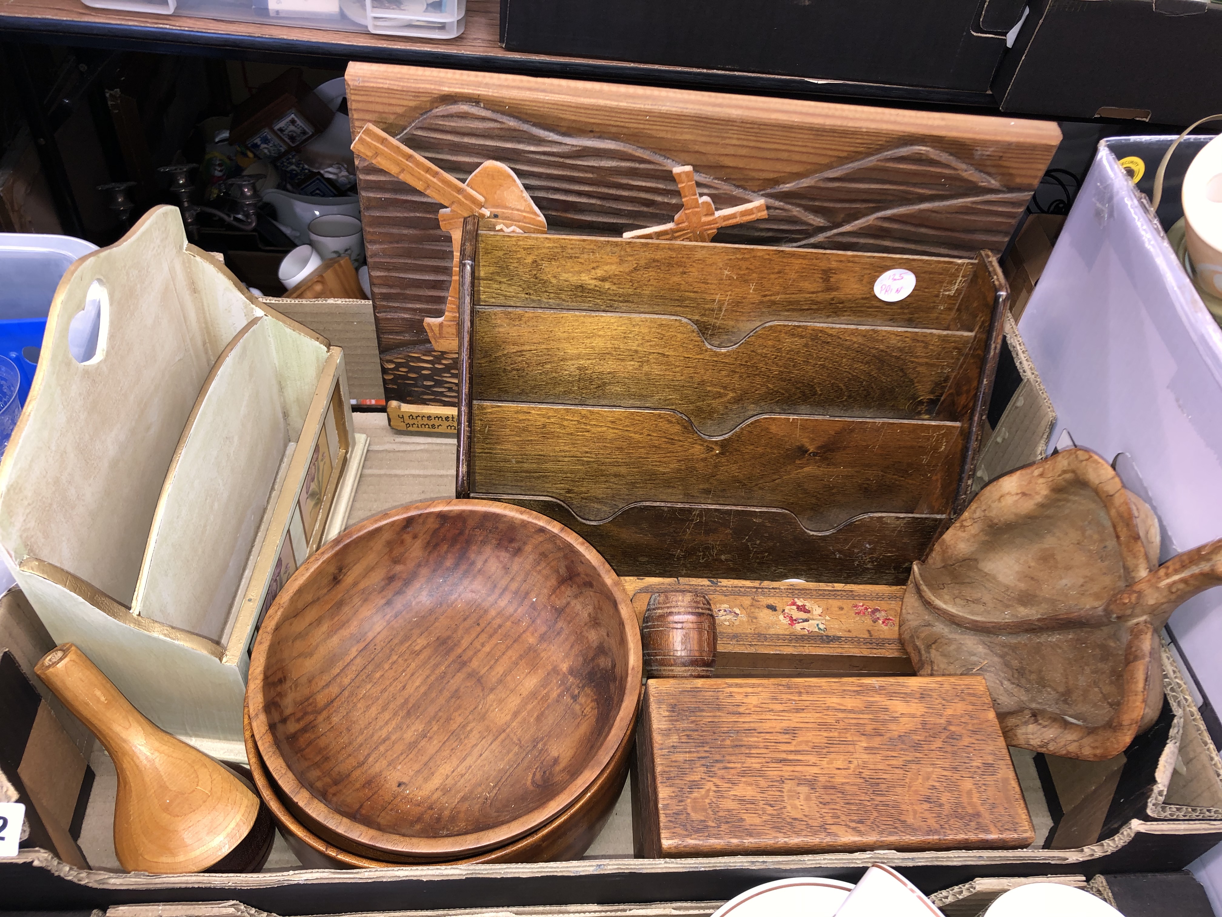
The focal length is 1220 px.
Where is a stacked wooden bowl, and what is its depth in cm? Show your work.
Location: (444, 691)
Endpoints: (253, 768), (634, 614)
Apparent size = sqrt((634 - 253)^2 + (768 - 614)^2) = 411 px
True size: about 22.5 cm
Distance = focal length * true size / apparent size = 1220 * 22.5 / 411 = 66.8 cm
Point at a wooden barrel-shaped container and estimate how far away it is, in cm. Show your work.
Location: (678, 636)
Endpoints: (677, 592), (679, 677)
Apparent size = sqrt((679 - 677)^2 + (677 - 592)^2) = 85 px
True size: about 4.8 cm
Distance = focal length * true size / apparent size = 1220 * 4.8 / 85 = 68.9 cm
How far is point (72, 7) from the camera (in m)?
0.708
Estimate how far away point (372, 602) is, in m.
0.696
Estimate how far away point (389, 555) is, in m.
0.696
